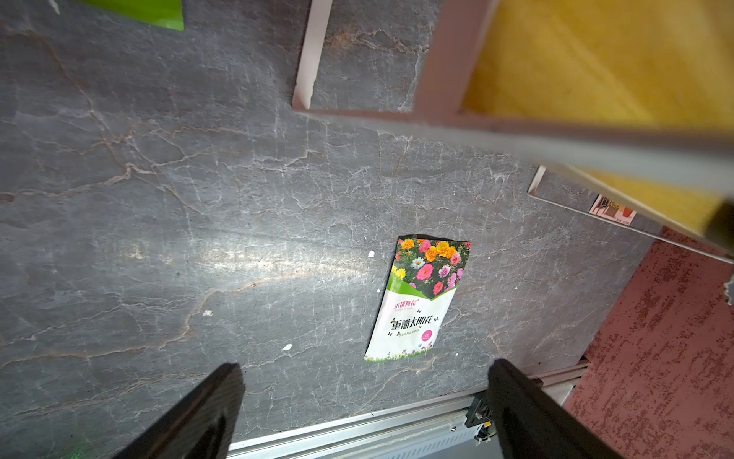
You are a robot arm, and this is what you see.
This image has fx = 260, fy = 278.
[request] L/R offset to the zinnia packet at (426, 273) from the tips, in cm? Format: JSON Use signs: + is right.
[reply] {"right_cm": 6.8}
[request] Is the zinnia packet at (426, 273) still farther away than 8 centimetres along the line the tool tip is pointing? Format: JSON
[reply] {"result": true}
